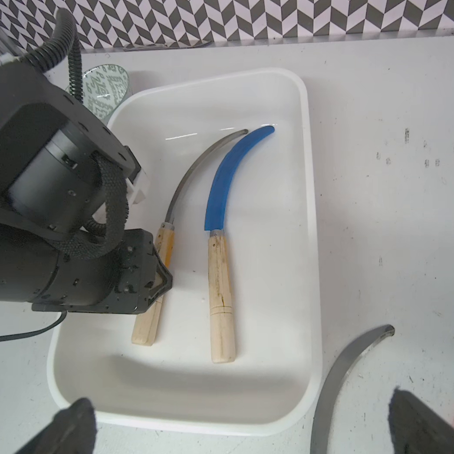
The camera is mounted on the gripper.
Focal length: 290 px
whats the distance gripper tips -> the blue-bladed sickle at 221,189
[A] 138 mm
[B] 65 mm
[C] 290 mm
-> C
